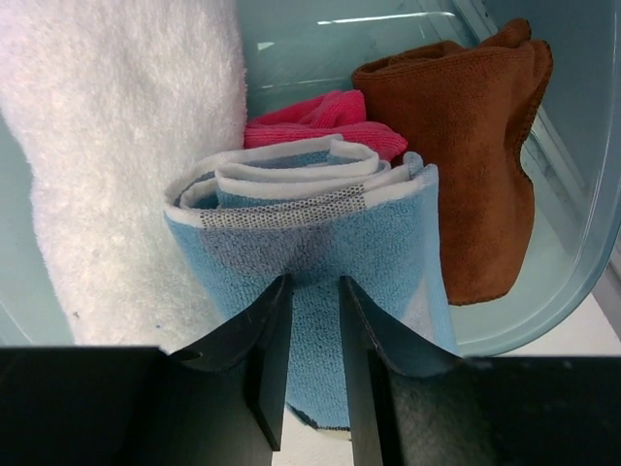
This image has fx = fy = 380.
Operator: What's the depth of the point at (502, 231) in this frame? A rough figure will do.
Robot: 22 centimeters
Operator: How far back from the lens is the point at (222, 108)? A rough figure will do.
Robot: 18 centimeters
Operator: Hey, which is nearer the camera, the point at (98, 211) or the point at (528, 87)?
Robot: The point at (98, 211)
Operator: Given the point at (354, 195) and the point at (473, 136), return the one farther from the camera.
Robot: The point at (473, 136)
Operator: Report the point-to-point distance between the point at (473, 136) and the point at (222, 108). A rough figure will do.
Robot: 12 centimeters
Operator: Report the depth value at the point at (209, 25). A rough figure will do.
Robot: 17 centimeters
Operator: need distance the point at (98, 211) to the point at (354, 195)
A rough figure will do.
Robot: 11 centimeters
